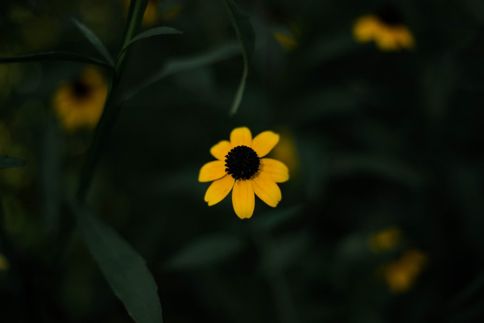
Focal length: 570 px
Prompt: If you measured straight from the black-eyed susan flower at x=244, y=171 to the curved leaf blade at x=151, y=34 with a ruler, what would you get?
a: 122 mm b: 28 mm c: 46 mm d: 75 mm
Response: d

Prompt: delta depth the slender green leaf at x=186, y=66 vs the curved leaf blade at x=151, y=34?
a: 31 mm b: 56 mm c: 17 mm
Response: b

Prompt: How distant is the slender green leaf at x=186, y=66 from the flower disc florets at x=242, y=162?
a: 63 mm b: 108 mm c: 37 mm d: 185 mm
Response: a

